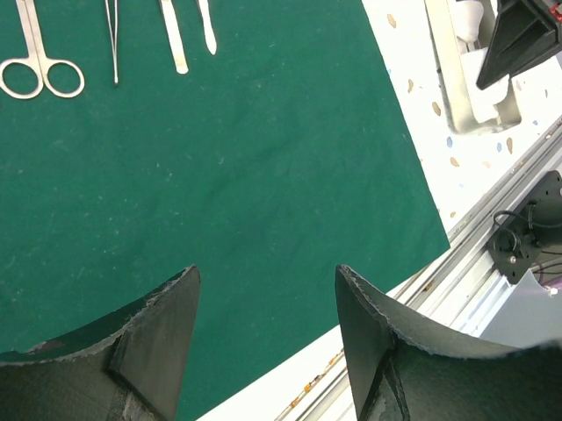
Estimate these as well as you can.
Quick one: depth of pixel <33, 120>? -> Roughly 241 millimetres
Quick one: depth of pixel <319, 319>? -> Roughly 324 millimetres
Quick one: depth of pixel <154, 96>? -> Roughly 279 millimetres
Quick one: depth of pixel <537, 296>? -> Roughly 474 millimetres
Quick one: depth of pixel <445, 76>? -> Roughly 434 millimetres
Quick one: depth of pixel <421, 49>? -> Roughly 424 millimetres
